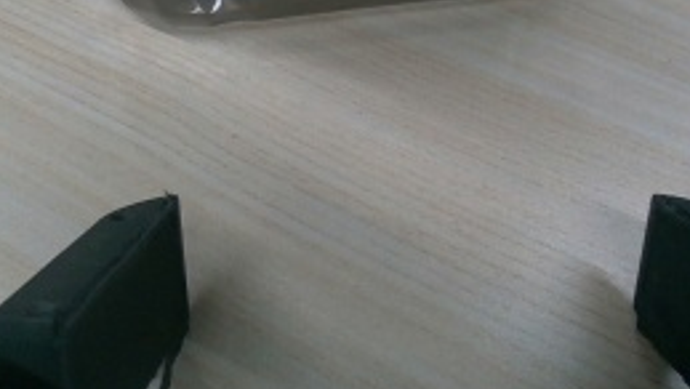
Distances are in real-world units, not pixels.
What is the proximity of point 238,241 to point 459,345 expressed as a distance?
45mm

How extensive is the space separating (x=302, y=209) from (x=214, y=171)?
0.020 m

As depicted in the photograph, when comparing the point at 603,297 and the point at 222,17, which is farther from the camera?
the point at 222,17

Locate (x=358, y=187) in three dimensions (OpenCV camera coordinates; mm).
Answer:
(3, -1, 115)

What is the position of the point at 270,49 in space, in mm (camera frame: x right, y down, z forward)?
(-17, -33, 133)

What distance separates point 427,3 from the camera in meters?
0.138

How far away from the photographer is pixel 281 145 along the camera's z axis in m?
0.121

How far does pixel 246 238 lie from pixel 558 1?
0.093m

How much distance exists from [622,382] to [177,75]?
0.108 metres

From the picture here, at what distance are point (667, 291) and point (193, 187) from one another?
0.280ft

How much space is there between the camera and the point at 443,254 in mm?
108

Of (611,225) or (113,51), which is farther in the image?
(113,51)

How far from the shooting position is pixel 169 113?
125 millimetres

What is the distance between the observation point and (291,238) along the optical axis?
11.1cm

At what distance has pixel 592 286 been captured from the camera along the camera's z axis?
0.341ft

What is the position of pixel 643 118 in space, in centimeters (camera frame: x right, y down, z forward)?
(6.3, -1.6, 12.1)

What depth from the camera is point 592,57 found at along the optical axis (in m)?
0.129

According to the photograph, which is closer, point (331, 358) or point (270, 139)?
point (331, 358)

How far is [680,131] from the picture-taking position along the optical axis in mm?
119

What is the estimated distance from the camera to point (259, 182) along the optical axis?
0.382 feet
